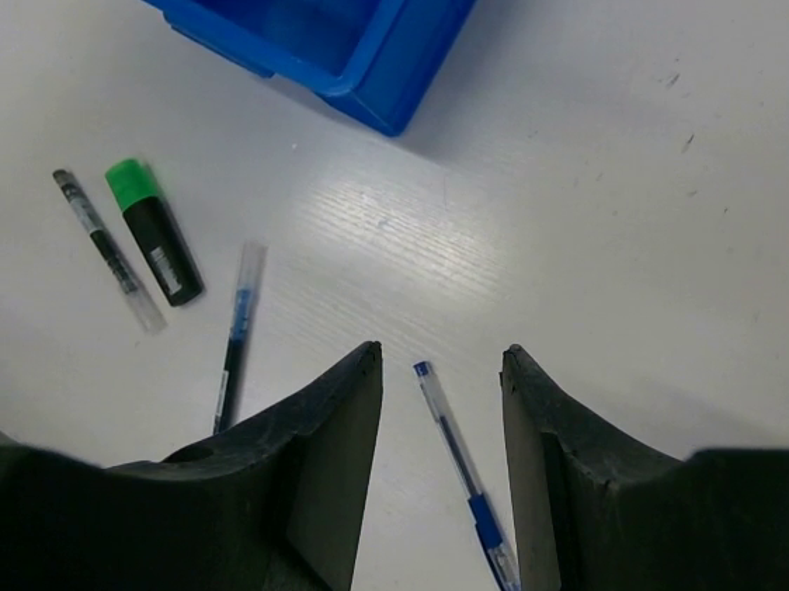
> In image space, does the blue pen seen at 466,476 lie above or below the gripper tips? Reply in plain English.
The blue pen seen at 466,476 appears below the gripper tips in the picture.
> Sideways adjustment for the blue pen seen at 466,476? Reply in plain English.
0.8 cm right, roughly.
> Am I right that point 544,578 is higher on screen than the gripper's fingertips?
No.
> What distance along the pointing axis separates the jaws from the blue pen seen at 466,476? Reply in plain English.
4.2 cm from the fingertips.
